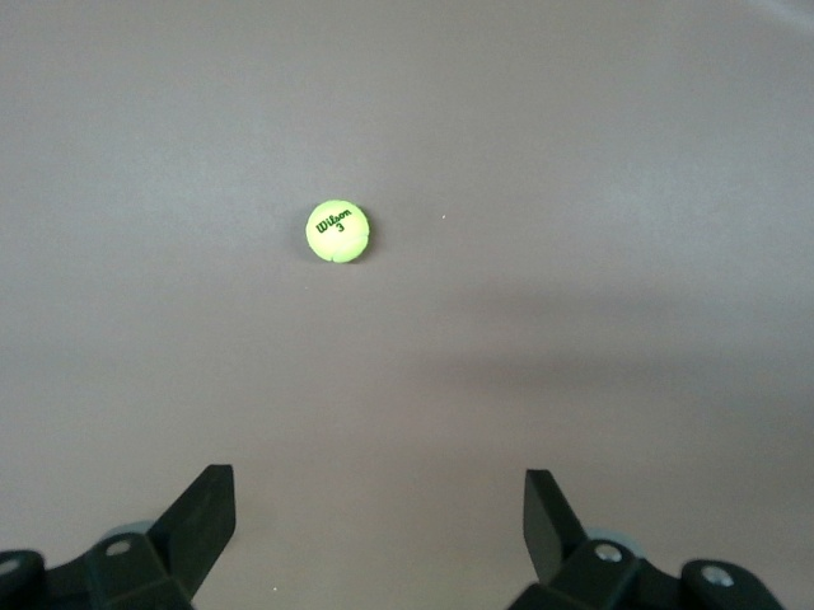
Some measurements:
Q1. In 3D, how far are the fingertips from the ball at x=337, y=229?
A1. It measures 39.8 centimeters.

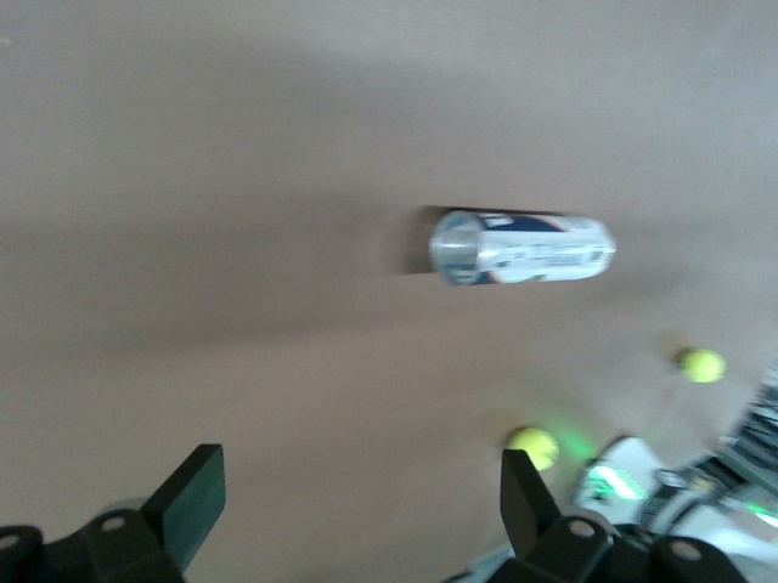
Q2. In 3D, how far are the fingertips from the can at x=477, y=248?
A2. It measures 32.0 centimeters.

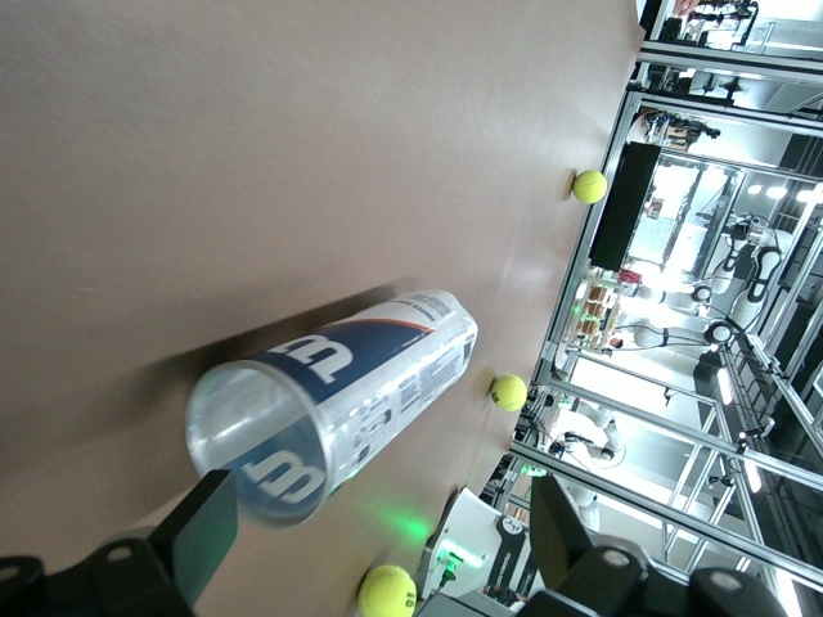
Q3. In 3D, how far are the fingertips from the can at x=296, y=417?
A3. It measures 7.0 centimeters.

